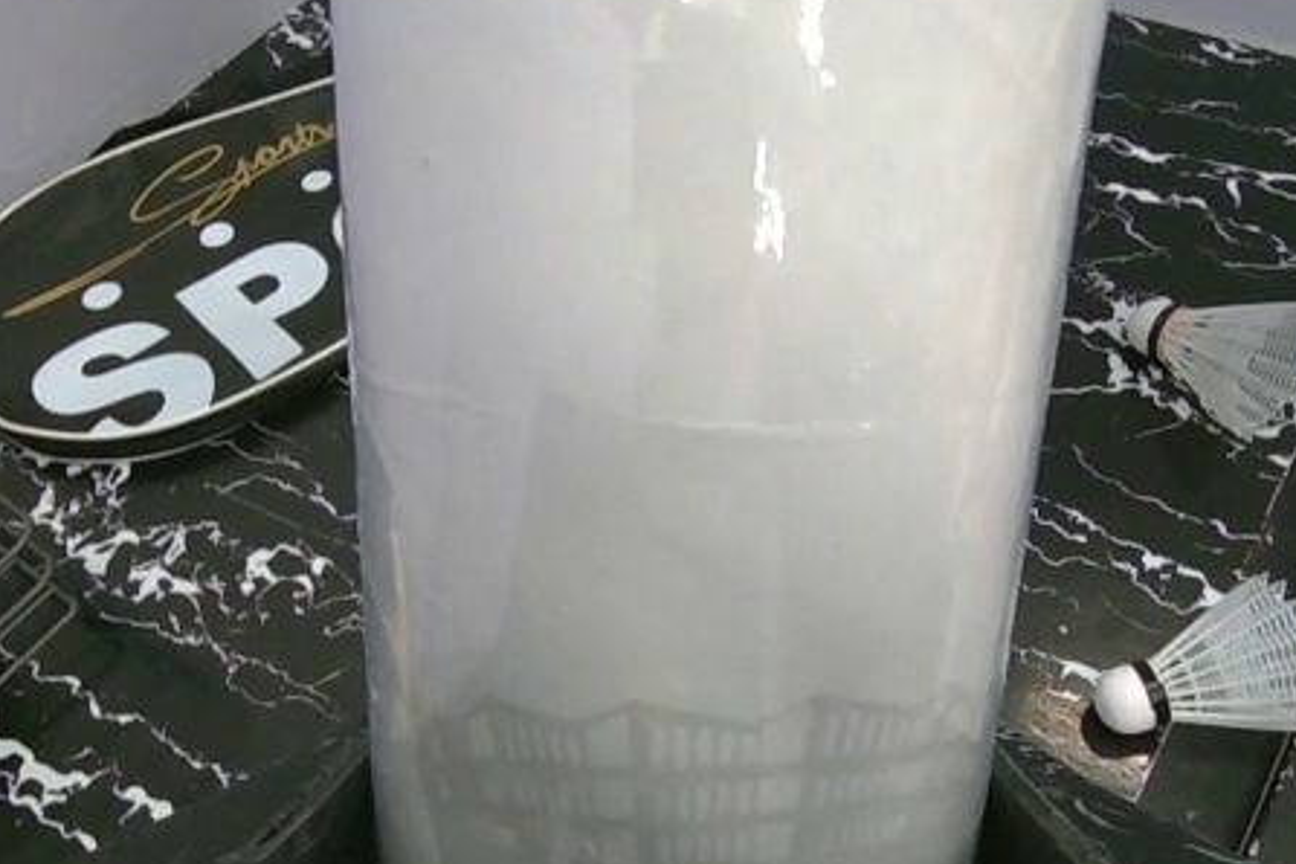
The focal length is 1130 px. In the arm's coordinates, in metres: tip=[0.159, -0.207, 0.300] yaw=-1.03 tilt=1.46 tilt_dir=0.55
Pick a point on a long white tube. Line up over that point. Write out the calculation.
Long white tube: at (714, 146)
Spot straight below the gripper: (674, 716)
Offset right in the picture ≈ 0.012 m
Offset up in the picture ≈ -0.003 m
Picture right, in the arm's axes = (cos(yaw), sin(yaw)) = (cos(-1.03), sin(-1.03)) = (0.515, -0.857)
Picture up, in the arm's axes = (-sin(yaw), cos(yaw)) = (0.857, 0.515)
Move = offset right × picture right + offset up × picture up = 0.012 × (0.515, -0.857) + (-0.003) × (0.857, 0.515) = (0.004, -0.012) m
Goal = tip + move = (0.159, -0.207) + (0.004, -0.012) = (0.163, -0.219) m
Distance to move = √(0.004² + (-0.012)²) = 0.013 m
Already lined up (within 0.02 m)? 0.013 < 0.02, so yes
